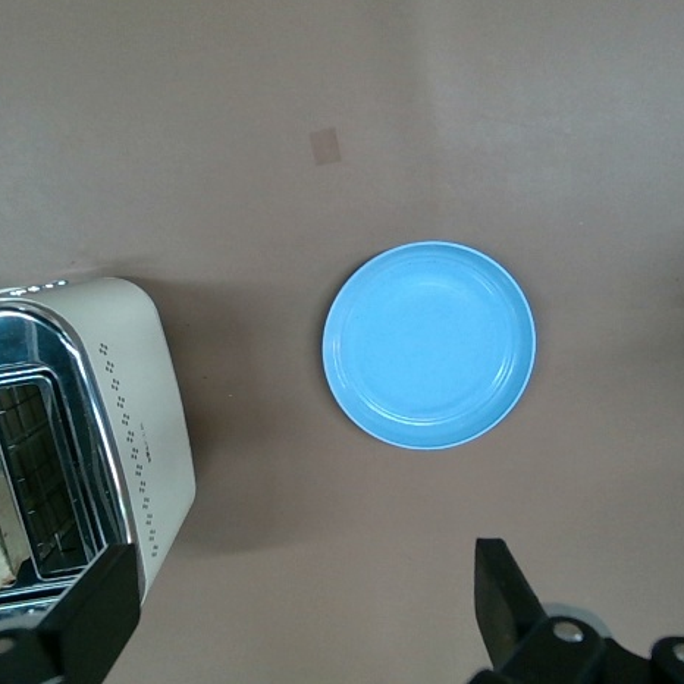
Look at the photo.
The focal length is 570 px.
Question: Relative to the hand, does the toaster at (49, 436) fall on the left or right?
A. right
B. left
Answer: B. left

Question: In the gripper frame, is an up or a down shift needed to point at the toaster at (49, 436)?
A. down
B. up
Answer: A. down

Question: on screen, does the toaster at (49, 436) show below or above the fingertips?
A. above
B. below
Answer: A. above

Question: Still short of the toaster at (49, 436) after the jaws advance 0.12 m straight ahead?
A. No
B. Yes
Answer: B. Yes

